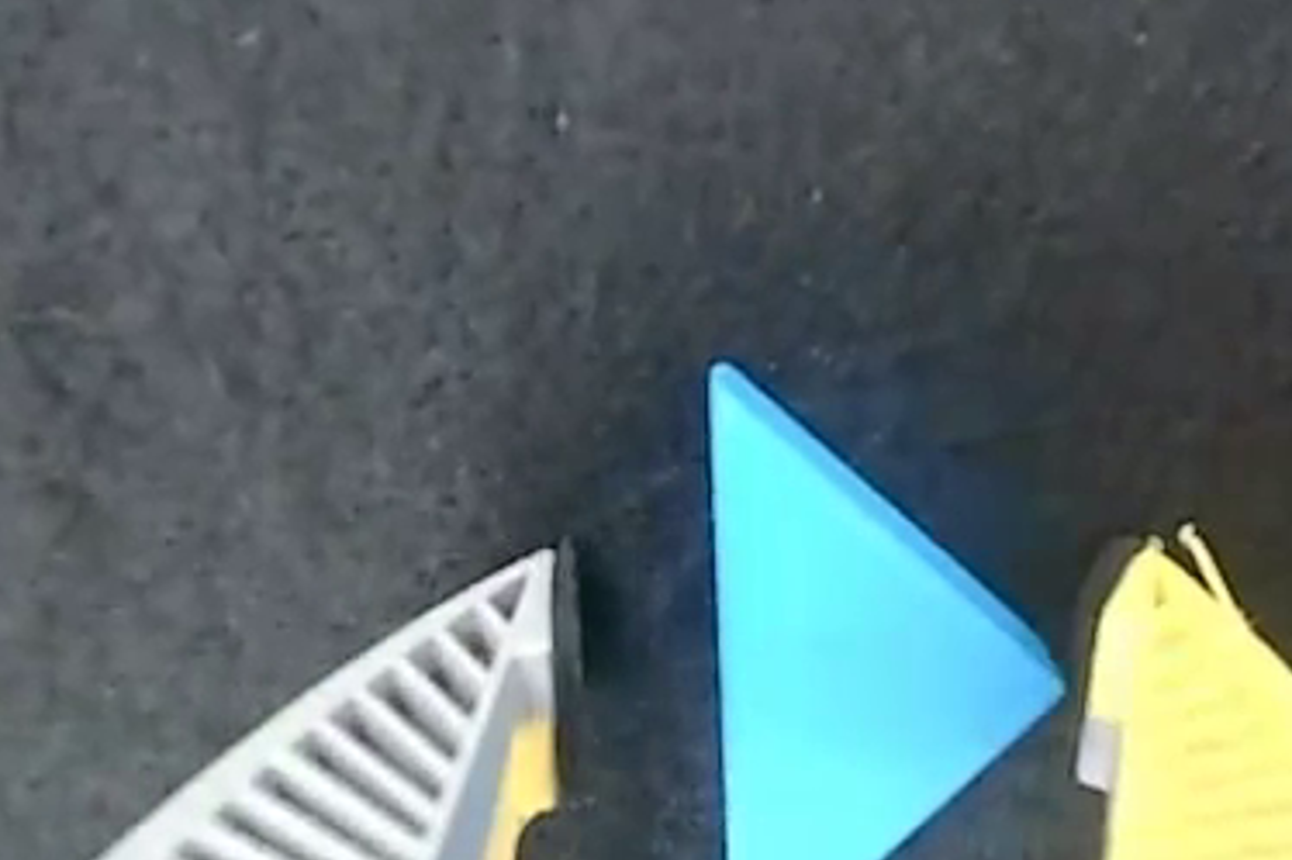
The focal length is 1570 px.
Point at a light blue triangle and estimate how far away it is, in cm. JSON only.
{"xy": [851, 713], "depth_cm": 11.7}
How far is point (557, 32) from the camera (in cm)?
10.4
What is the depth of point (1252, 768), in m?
0.098
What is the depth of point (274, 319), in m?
0.107
